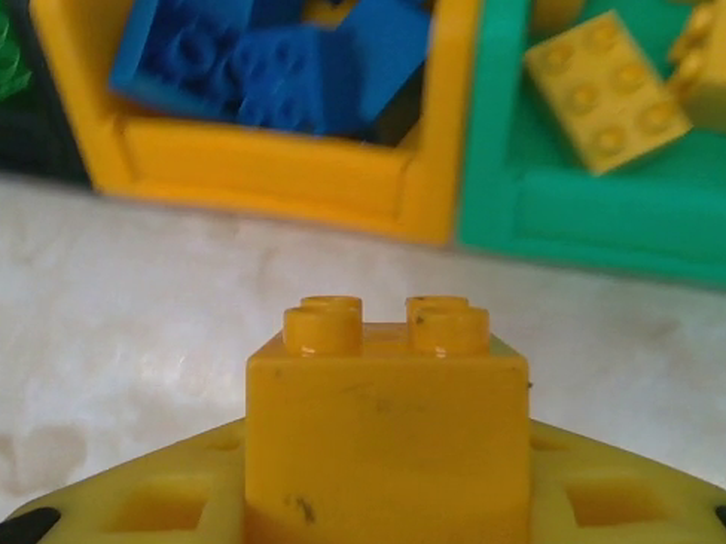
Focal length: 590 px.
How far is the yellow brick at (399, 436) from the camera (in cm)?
6.5
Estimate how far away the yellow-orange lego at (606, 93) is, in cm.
19.2
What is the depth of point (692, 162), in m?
0.194
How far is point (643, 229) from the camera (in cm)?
15.7
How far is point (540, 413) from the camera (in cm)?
18.6
